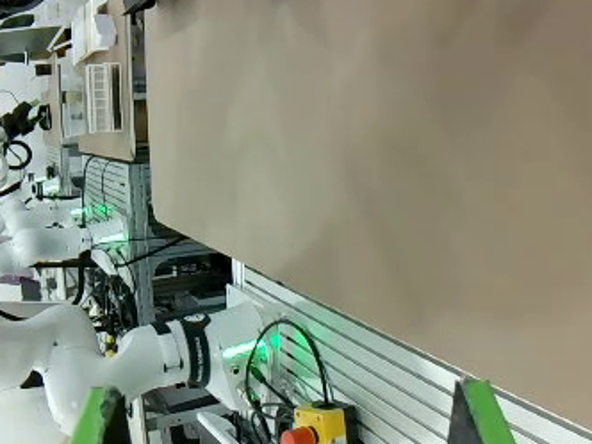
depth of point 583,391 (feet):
1.2
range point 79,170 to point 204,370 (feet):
8.9
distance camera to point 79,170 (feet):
11.5
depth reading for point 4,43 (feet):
10.1
